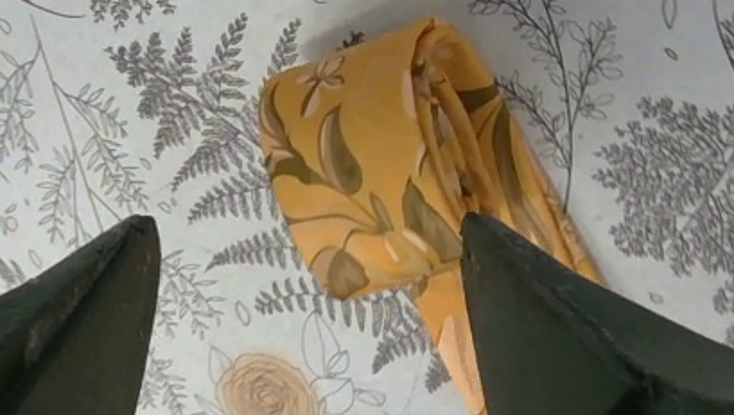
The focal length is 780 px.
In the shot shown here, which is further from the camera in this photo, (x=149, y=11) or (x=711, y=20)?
(x=149, y=11)

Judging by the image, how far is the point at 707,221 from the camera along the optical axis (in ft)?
0.715

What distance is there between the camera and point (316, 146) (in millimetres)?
198

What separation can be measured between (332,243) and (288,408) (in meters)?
0.105

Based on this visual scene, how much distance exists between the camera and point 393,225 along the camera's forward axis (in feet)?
0.641

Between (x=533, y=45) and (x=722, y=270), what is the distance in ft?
0.264

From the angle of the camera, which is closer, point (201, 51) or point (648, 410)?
point (648, 410)

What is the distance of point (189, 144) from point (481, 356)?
0.153m

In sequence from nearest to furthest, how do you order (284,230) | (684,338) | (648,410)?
(648,410) < (684,338) < (284,230)

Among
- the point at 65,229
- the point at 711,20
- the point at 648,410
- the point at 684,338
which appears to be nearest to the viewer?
the point at 648,410

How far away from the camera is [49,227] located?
291 mm

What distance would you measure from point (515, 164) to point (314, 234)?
6.1cm

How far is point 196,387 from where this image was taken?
297 mm

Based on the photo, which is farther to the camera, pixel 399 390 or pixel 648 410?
pixel 399 390

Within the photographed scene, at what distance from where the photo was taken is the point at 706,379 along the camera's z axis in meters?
0.073

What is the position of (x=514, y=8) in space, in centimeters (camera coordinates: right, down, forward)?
(4.0, -5.5, 21.1)

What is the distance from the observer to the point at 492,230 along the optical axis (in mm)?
132

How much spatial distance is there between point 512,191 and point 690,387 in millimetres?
157

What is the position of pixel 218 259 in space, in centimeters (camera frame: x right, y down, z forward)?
(-5.3, 1.8, 27.2)

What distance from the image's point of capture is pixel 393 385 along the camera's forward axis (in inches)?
10.60

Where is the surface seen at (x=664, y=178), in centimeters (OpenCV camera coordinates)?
(8.0, -0.8, 21.7)

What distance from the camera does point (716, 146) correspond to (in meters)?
0.210

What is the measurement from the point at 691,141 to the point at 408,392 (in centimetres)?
12.2
